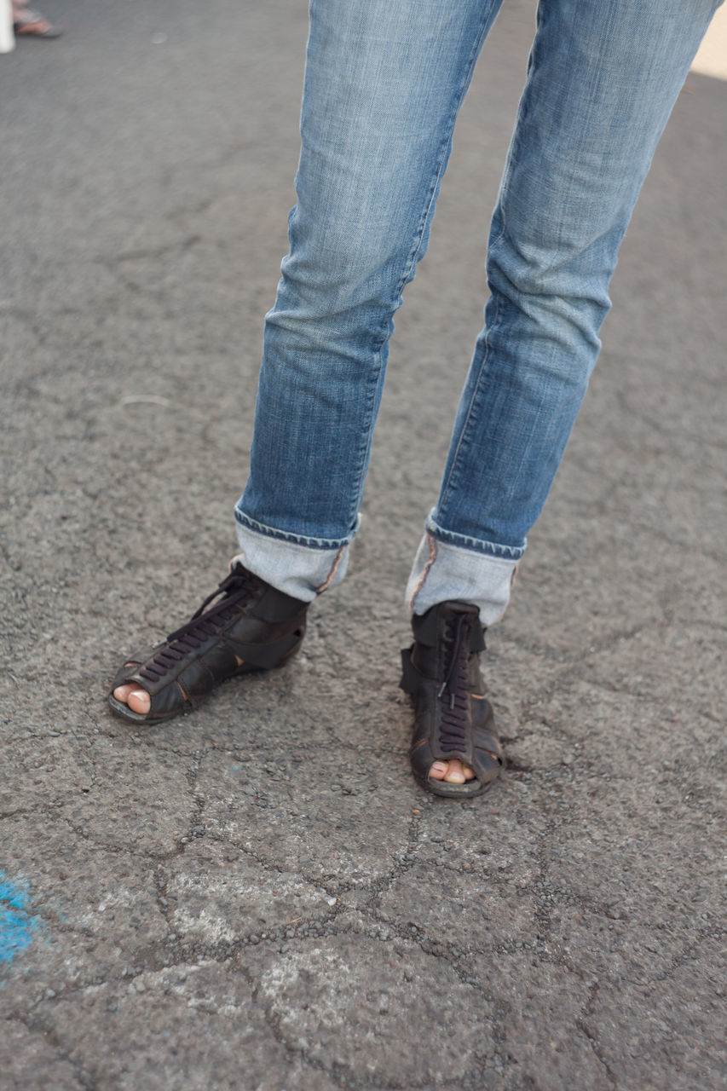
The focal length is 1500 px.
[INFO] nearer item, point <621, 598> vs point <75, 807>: point <75, 807>
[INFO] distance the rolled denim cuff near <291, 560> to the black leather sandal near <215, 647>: 0.14 meters
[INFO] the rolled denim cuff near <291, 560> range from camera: 1.64 meters
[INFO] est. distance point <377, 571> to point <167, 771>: 0.53 meters
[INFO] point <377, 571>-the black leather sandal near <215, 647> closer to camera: the black leather sandal near <215, 647>
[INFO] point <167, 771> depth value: 1.60 meters
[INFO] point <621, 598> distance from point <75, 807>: 0.86 meters
